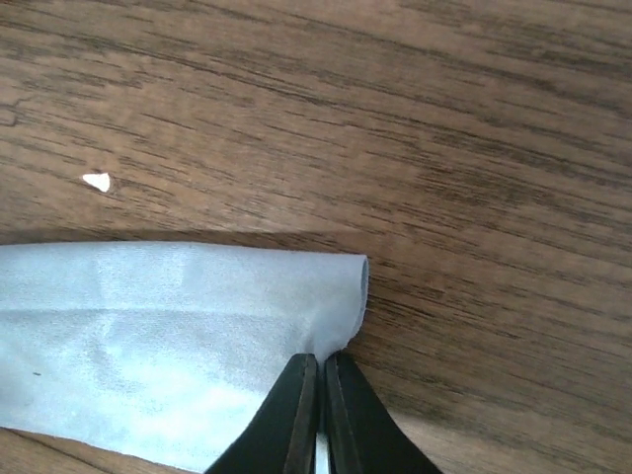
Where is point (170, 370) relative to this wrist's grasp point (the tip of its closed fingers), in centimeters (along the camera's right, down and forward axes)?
(-3.9, 0.1, 0.5)

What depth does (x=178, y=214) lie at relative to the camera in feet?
0.316

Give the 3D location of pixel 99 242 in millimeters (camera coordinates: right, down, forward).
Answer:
(-58, 1, 102)

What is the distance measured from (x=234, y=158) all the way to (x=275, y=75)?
0.021 metres

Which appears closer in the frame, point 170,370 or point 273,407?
point 273,407

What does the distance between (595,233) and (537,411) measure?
0.141ft

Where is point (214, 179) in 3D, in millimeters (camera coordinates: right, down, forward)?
(-24, -14, 92)

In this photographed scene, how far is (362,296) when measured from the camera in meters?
0.089

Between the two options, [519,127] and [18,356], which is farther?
[18,356]

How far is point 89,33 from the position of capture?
0.090 metres

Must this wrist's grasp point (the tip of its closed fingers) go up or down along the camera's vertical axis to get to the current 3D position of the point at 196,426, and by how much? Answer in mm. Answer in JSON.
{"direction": "down", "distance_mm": 18}

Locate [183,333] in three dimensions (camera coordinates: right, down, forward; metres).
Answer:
(-0.033, 0.025, 0.098)

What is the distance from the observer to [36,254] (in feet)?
0.338

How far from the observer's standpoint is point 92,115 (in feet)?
0.312

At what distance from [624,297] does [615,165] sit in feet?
0.091

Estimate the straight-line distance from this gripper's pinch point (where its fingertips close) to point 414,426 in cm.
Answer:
2.7

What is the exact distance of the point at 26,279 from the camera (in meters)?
0.104

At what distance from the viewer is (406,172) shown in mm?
83

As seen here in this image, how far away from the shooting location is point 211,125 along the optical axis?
8.9 centimetres

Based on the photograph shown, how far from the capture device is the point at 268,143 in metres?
0.088

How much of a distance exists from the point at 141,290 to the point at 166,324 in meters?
0.011

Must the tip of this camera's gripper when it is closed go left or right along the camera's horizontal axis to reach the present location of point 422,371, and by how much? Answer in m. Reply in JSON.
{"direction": "right", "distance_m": 0.024}

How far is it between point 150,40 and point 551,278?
0.104 meters
